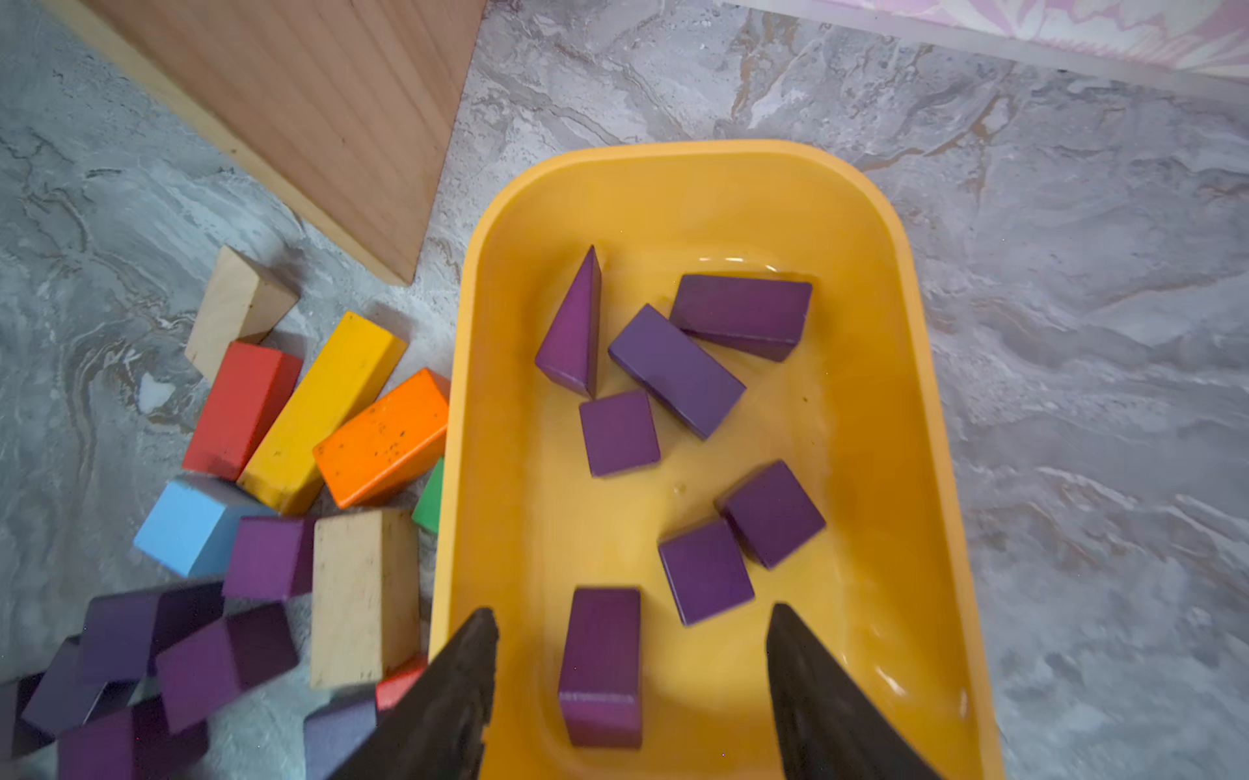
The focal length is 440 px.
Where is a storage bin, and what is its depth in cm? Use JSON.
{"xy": [514, 473], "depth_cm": 19.0}
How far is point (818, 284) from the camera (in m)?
0.206
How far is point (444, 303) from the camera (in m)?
0.235
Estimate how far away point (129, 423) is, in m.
0.228
